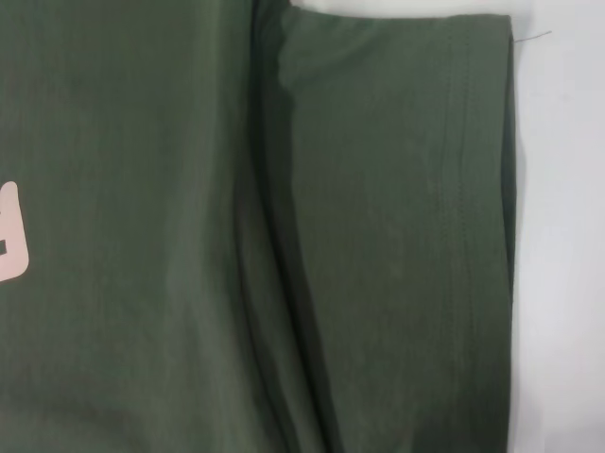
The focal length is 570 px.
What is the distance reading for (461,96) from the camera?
0.666 ft

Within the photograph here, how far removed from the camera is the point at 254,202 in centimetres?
22.0

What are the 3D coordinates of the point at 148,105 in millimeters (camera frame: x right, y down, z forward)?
(-70, -55, 254)

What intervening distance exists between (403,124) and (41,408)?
0.675 ft

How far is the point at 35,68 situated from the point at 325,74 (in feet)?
0.497

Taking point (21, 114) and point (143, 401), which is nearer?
point (143, 401)

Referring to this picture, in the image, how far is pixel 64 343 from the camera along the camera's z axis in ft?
0.861

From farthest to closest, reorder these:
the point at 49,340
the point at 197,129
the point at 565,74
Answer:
the point at 49,340, the point at 197,129, the point at 565,74

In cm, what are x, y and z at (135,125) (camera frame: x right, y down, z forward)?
(-7.7, -4.6, 25.6)

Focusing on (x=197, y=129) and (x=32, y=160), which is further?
(x=32, y=160)

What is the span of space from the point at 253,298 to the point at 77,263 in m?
0.099

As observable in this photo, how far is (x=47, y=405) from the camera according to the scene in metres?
0.264

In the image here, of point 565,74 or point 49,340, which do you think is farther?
point 49,340

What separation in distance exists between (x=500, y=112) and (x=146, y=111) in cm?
14.9

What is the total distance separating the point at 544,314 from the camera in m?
0.191

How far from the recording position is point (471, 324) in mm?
198

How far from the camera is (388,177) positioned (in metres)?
0.212

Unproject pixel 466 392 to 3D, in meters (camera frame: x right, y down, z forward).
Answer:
(0.054, 0.056, 0.197)

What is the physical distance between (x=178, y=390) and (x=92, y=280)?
65mm

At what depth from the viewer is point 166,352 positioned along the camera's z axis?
240 mm

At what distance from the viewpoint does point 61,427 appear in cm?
26.0

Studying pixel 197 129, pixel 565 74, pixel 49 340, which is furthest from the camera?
pixel 49 340

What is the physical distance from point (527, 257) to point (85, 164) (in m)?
0.194
